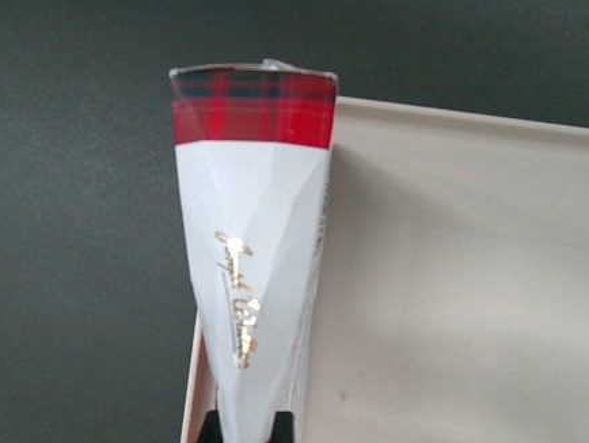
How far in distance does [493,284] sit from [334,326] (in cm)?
7.3

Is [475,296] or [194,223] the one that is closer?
[194,223]

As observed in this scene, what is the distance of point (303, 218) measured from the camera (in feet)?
0.406

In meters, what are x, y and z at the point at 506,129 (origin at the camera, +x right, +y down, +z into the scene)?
(0.093, -0.040, 0.236)

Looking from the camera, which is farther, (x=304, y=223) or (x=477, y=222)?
(x=477, y=222)

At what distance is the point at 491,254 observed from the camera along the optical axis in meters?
0.235

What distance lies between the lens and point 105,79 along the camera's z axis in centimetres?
24.8

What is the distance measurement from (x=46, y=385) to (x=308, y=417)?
0.409 ft

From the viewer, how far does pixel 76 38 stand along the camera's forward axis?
249 mm

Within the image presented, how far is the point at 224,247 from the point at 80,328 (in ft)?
0.510

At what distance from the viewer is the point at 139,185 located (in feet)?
0.802

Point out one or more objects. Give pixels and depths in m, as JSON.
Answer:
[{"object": "red cookie box", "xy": [254, 261], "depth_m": 0.118}, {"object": "cream tray", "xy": [524, 315], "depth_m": 0.233}]

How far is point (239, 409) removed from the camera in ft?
0.378

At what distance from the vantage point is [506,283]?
0.768 feet

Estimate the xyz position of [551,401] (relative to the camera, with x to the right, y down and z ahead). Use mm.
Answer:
(115, 80, 230)

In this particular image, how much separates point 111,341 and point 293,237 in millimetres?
155

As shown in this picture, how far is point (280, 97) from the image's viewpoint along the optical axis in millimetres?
127
